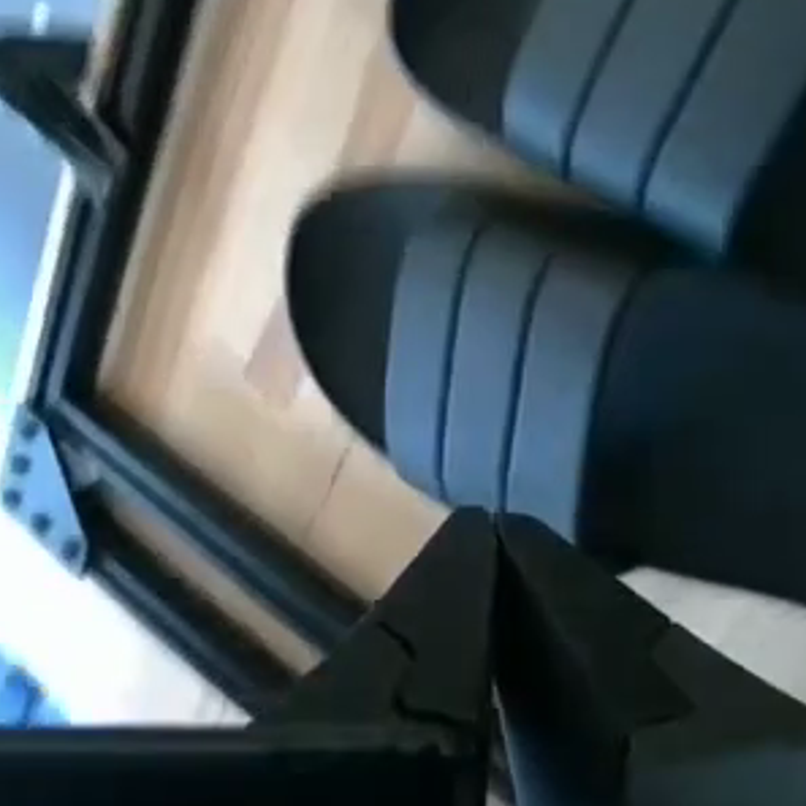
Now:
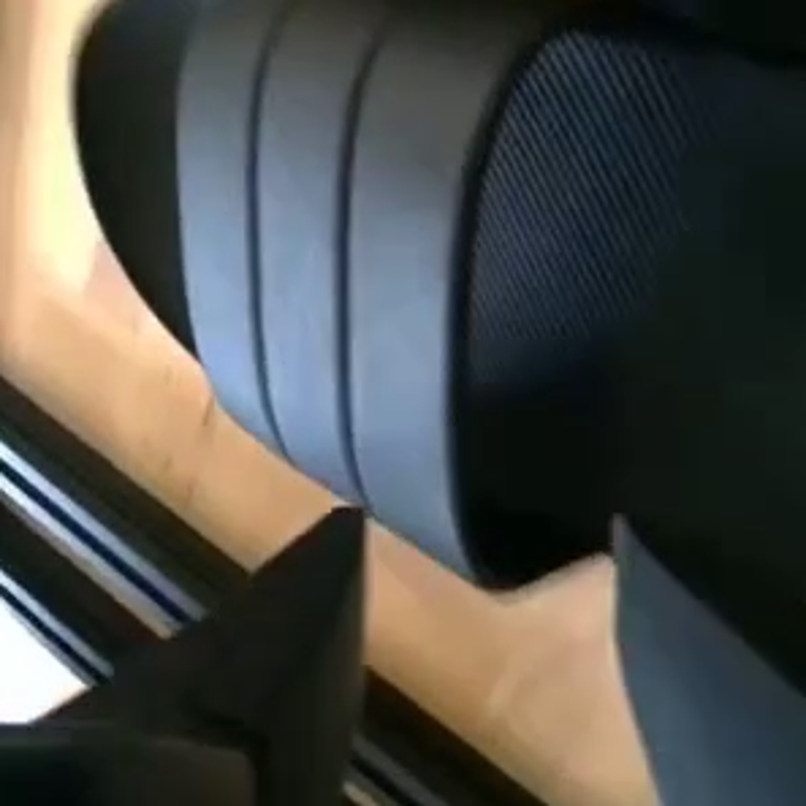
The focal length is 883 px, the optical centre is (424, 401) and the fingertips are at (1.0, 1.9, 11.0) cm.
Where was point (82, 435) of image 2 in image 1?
[222, 481]
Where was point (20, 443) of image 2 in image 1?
[178, 486]
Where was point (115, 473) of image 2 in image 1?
[247, 511]
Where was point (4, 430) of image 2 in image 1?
[163, 475]
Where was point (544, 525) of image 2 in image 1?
[620, 538]
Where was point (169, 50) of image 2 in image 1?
[384, 242]
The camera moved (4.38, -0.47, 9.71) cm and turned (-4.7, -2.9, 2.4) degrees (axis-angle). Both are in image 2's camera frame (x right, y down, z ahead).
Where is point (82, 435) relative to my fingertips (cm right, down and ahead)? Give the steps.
In image 1: (222, 481)
Lens distortion: small
Corrected for the turn = (222, 481) rotated by (4.7, 2.9, -2.4) degrees = (271, 415)
Disparity in x = 271 - 82 = 189 px
Pixels from centre = 271 - 424 = -153 px
Depth = (focal length × move right - pixels from centre × move ahead) / disparity = (883 × 4.38 - (-153) × 9.71) / 189 = (3867.54 - (-1485.63)) / 189 = 5353.17 / 189 = 28.3 cm
Right of the camera = (x - centre x) × depth / focal length = (82 - 424) × 28.3 / 883 = -11.0 cm
Down from the camera = (y - centre y) × depth / focal length = (435 - 401) × 28.3 / 883 = 1.1 cm
Offset = (right, down, depth) - fingertips = (-11.0, 1.1, 28.3) - (1.0, 1.9, 11.0) = (-12.0, -0.8, 17.3) cm
Between the fingers? no
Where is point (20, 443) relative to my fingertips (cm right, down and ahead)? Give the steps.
In image 1: (178, 486)
Lens distortion: small
Corrected for the turn = (178, 486) rotated by (4.7, 2.9, -2.4) degrees = (229, 422)
Disparity in x = 229 - 20 = 209 px
Pixels from centre = 229 - 424 = -195 px
Depth = (focal length × move right - pixels from centre × move ahead) / disparity = (883 × 4.38 - (-195) × 9.71) / 209 = (3867.54 - (-1893.45)) / 209 = 5760.99 / 209 = 27.6 cm
Right of the camera = (x - centre x) × depth / focal length = (20 - 424) × 27.6 / 883 = -12.6 cm
Down from the camera = (y - centre y) × depth / focal length = (443 - 401) × 27.6 / 883 = 1.3 cm
Offset = (right, down, depth) - fingertips = (-12.6, 1.3, 27.6) - (1.0, 1.9, 11.0) = (-13.6, -0.6, 16.6) cm
Between the fingers? no
